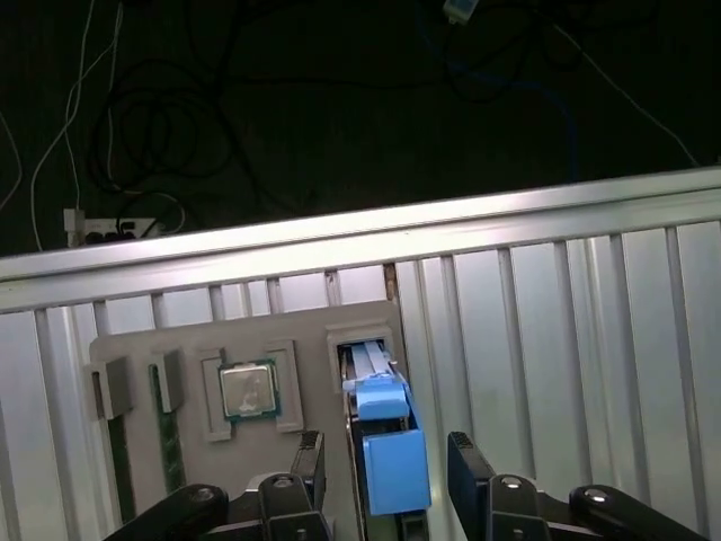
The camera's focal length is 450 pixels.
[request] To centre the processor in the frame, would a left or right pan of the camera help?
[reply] left
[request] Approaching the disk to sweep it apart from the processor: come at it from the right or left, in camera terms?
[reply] left
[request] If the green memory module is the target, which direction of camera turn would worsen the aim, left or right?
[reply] right
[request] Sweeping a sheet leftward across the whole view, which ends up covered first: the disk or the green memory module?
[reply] the disk
